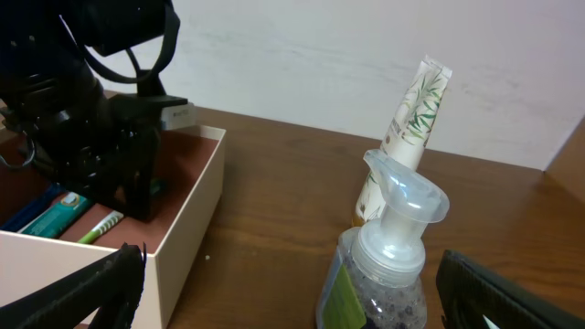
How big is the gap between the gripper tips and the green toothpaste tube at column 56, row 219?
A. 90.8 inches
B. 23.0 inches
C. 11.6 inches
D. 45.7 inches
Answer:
C. 11.6 inches
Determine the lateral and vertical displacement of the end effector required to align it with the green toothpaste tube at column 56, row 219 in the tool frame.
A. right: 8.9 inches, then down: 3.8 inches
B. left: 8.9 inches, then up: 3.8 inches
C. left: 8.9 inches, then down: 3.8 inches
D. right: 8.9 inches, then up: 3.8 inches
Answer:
C. left: 8.9 inches, then down: 3.8 inches
